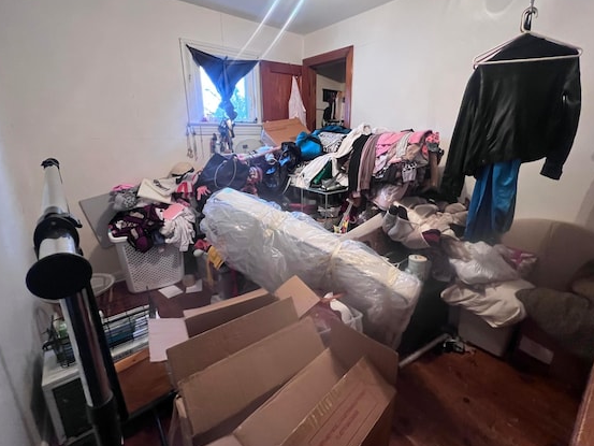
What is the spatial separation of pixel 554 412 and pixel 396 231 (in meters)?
1.16

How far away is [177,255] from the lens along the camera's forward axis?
2539 mm

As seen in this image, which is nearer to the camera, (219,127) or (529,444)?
(529,444)

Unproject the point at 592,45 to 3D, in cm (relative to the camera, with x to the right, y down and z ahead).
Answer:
(172, -103, 147)

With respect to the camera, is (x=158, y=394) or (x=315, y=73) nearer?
(x=158, y=394)

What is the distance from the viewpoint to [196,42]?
9.27 ft

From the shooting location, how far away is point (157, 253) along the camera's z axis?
2454 millimetres

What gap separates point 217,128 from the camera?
10.3 feet

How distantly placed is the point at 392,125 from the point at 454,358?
2.06m

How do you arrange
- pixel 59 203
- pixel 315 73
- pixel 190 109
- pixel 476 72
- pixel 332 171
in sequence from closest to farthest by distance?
pixel 59 203 → pixel 476 72 → pixel 332 171 → pixel 190 109 → pixel 315 73

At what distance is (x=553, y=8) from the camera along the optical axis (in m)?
1.58

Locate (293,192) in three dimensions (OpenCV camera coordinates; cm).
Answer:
(-2, -32, 293)

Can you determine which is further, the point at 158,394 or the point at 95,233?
the point at 95,233

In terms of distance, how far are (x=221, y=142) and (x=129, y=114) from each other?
885 millimetres

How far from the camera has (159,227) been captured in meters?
2.34

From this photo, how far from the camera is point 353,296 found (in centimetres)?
125

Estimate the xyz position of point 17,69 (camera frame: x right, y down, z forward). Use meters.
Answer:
(-2.05, -1.14, 2.17)

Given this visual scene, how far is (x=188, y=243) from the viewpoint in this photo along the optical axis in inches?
96.6

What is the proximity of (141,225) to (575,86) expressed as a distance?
285cm

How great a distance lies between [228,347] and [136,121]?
2.50m

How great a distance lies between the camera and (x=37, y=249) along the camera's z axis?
372 mm

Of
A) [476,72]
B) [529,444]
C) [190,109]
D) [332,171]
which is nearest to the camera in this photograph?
[529,444]

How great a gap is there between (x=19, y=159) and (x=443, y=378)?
326 centimetres
